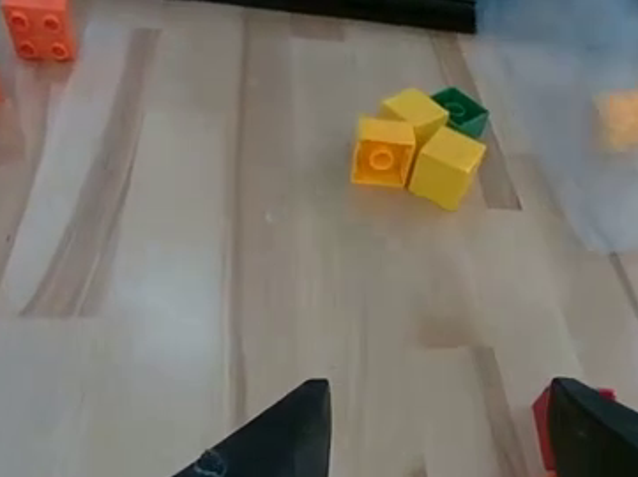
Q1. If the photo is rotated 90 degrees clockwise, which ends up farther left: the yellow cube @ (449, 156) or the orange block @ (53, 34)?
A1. The yellow cube.

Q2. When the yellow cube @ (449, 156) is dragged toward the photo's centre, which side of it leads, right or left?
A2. Left.

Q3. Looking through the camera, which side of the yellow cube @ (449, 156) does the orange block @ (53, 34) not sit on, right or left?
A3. Right.

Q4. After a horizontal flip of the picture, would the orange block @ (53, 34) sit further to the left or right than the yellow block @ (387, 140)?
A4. Right.

